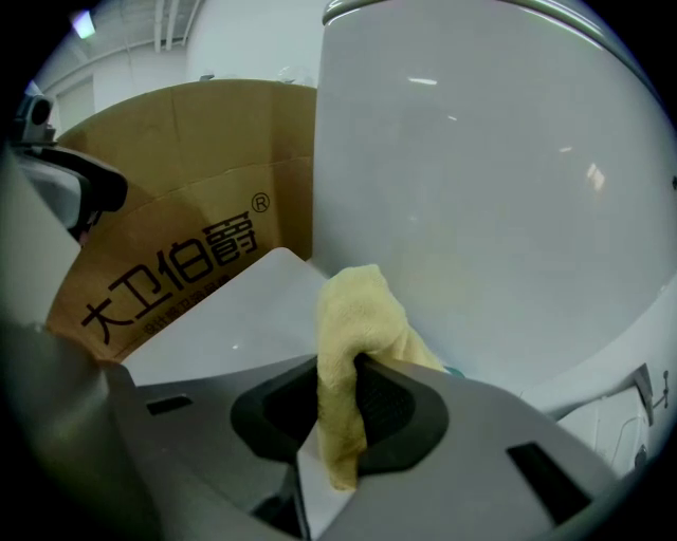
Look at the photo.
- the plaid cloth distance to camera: not visible
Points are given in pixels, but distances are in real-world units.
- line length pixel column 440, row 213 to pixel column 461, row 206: 1.6 centimetres
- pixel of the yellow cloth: column 354, row 316
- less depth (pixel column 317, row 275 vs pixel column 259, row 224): pixel column 317, row 275
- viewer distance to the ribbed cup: ribbed cup not found
